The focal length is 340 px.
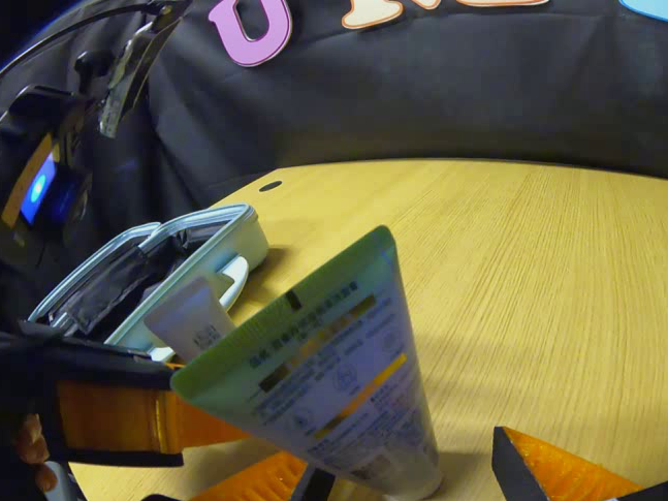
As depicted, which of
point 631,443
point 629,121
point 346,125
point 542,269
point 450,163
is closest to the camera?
point 631,443

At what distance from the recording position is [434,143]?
0.573 m

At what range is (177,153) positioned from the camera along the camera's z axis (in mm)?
1018

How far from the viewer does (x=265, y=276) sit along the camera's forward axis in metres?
0.398

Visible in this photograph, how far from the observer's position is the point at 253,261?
39.0 cm

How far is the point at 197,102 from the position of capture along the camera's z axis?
84.4cm

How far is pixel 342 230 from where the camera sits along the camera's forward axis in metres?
0.438

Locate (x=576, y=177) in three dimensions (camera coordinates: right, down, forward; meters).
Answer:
(0.352, -0.145, 0.392)

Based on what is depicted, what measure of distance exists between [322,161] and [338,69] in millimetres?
257

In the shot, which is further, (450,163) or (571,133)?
(450,163)

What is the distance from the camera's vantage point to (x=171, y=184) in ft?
3.383

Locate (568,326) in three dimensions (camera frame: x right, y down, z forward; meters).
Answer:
(0.166, 0.058, 0.188)

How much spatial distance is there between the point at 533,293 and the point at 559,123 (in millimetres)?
383

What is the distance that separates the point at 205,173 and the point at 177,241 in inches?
23.42

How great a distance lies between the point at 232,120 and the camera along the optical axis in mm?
825

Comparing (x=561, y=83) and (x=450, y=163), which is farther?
(x=450, y=163)

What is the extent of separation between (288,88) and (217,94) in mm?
267

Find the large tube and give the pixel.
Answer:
[335, 372]
